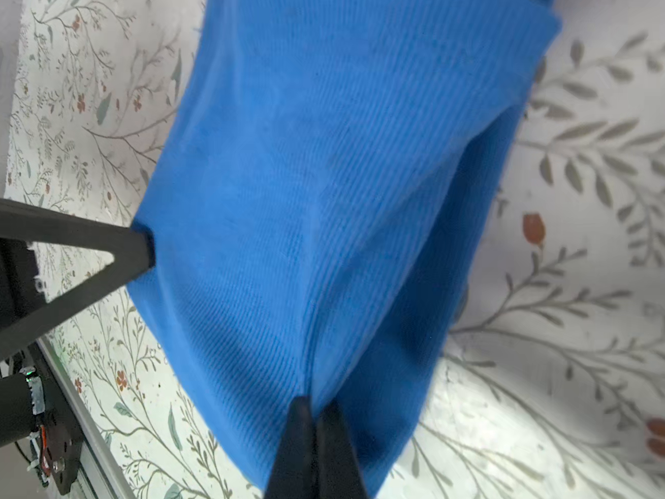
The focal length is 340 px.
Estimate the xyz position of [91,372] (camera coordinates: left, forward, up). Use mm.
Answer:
(222, 310, -105)

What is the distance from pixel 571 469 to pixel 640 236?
6.9 centimetres

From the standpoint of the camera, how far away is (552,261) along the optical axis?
110mm

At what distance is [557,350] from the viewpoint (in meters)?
0.11

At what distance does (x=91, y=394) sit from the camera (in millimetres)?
312

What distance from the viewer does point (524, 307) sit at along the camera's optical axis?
116 millimetres

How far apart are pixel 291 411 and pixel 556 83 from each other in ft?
0.39

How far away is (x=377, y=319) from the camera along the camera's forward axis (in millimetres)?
100

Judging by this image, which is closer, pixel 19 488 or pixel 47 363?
pixel 47 363

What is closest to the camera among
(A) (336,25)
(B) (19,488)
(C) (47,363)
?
(A) (336,25)

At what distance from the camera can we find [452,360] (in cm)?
12.9

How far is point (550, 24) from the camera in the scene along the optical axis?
100 millimetres

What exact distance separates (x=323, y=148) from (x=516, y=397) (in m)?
0.10

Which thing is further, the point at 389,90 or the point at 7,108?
the point at 7,108

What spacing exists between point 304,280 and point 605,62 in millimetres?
106

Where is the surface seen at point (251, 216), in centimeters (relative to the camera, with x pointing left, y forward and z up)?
(3.0, 12.2, 1.2)

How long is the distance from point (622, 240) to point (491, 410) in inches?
2.56

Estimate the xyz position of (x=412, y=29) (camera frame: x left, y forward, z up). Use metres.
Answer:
(-0.022, 0.094, 0.058)

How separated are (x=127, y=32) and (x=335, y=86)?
0.25 meters

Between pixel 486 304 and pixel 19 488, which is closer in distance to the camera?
pixel 486 304

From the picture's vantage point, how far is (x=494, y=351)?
0.399ft

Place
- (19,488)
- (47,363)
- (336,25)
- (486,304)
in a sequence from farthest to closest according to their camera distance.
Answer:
(19,488) → (47,363) → (486,304) → (336,25)

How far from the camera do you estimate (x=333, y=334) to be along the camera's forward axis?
0.326 ft
